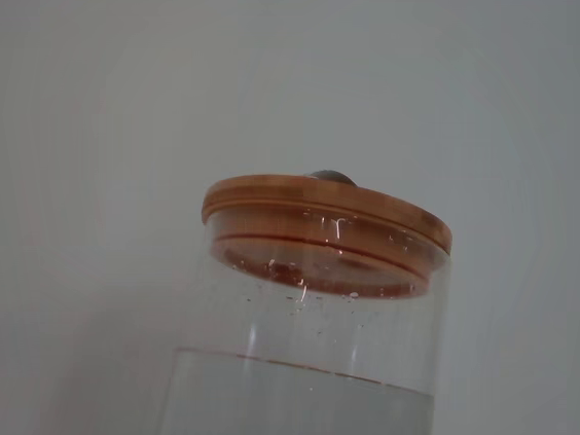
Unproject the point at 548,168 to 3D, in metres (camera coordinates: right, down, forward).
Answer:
(0.224, -0.043, 0.547)

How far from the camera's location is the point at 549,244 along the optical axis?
537mm

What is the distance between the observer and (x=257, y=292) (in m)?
0.367

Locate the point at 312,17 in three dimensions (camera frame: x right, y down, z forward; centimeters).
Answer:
(1.8, -16.2, 51.4)

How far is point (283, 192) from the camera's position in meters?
0.326

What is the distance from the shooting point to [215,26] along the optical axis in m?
0.492

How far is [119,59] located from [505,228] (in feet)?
1.104

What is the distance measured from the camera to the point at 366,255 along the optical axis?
33.1cm

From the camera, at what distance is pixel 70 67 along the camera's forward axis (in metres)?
0.458

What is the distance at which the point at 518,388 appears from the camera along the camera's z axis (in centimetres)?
50.9

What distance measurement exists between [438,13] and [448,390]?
0.315 metres

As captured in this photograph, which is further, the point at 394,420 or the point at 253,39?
the point at 253,39

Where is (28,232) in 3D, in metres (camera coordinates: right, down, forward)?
(-0.178, 0.011, 0.431)

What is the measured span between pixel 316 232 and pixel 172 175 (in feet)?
0.566

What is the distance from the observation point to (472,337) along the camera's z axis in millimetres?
505

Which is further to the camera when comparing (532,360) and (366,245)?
(532,360)

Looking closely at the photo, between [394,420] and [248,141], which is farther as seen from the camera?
[248,141]

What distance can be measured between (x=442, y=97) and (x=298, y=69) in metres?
0.126

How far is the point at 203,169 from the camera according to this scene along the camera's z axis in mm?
469

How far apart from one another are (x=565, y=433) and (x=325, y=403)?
29.4cm

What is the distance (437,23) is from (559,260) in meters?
0.229
